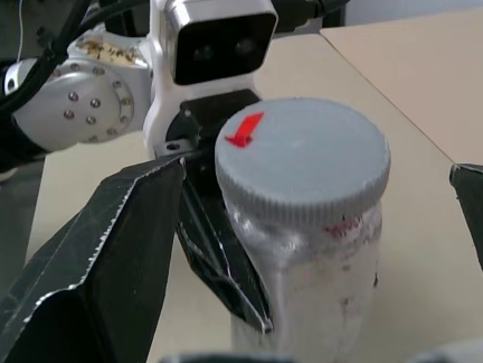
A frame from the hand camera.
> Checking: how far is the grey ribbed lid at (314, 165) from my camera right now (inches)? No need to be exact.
4
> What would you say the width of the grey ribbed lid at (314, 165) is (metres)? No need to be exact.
0.04
